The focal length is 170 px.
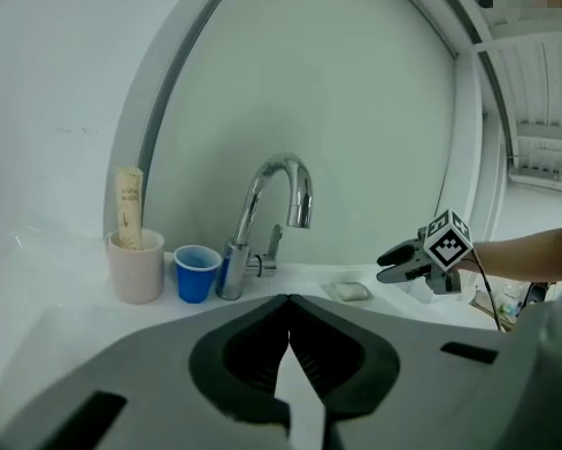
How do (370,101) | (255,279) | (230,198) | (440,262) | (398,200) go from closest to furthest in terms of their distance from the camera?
1. (440,262)
2. (255,279)
3. (230,198)
4. (370,101)
5. (398,200)

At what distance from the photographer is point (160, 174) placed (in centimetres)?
36.8

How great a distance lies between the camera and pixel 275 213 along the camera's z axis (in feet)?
1.671

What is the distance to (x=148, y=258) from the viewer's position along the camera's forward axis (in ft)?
0.681

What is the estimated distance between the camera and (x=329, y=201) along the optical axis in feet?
1.849

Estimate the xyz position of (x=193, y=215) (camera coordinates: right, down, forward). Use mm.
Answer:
(-229, -22, 428)

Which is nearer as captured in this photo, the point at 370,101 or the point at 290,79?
the point at 290,79

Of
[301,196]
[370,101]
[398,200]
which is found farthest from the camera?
[398,200]

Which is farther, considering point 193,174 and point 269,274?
point 193,174

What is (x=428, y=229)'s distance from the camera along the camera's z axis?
0.933 ft

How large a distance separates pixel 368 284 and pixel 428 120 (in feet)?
2.868

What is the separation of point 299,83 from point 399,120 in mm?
478

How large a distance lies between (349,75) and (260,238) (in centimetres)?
65.2

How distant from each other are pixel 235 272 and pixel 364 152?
58.2cm

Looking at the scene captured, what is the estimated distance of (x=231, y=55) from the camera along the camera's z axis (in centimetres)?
33.6

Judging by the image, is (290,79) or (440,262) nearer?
(440,262)

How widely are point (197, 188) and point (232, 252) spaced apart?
0.778 feet

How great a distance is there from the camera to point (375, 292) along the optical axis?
46.2cm

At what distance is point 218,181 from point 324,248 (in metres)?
0.411

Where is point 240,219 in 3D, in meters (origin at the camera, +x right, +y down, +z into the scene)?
(-0.064, -0.009, 0.272)

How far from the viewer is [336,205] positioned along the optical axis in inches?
22.65

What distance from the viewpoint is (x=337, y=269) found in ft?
1.591

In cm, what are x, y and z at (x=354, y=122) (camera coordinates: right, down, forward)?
(25.9, -35.8, 51.8)
